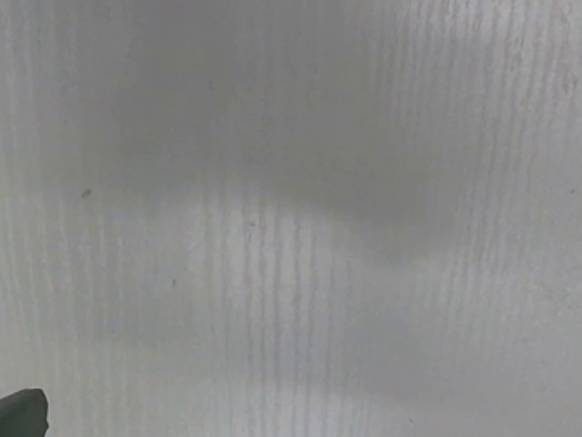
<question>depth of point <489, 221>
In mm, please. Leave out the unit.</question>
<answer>175</answer>
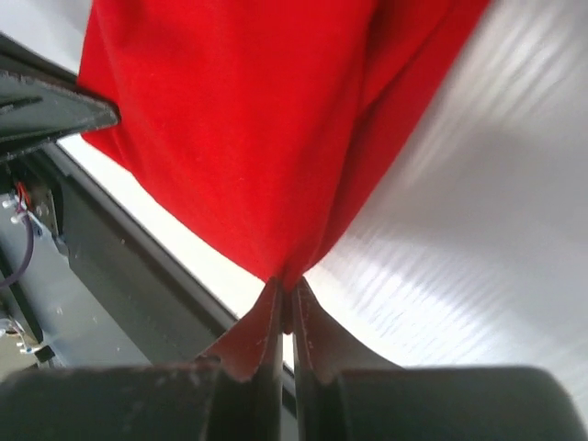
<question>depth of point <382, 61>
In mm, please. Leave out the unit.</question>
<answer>123</answer>
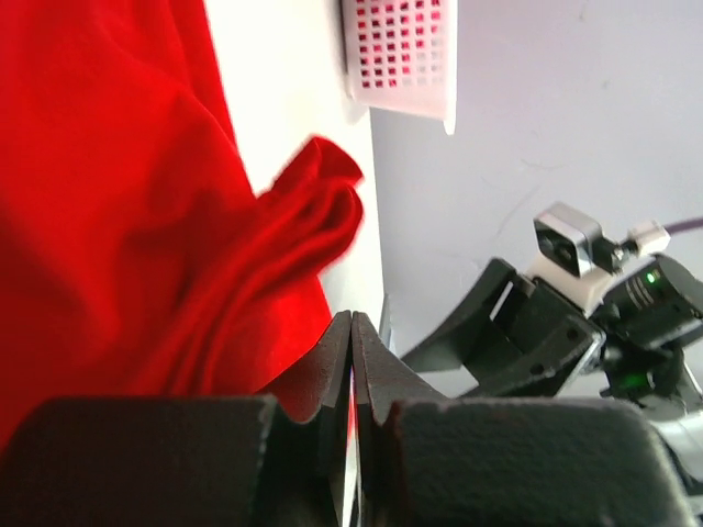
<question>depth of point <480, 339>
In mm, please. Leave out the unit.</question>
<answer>364</answer>
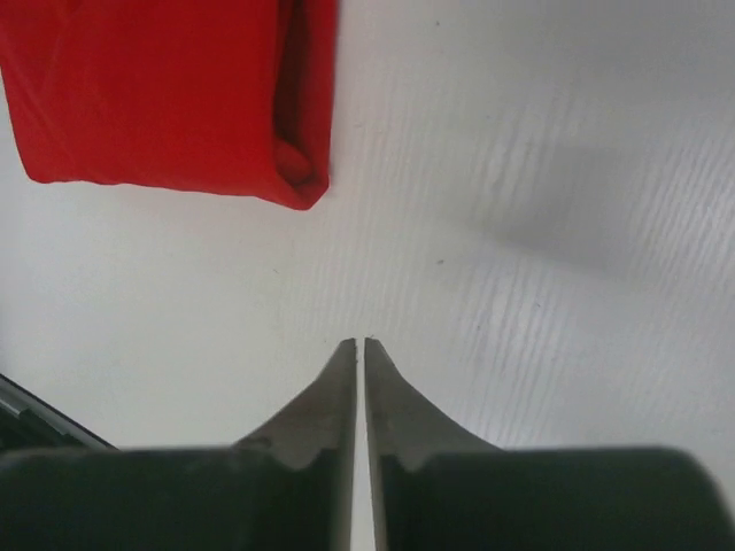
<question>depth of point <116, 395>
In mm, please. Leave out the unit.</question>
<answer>372</answer>
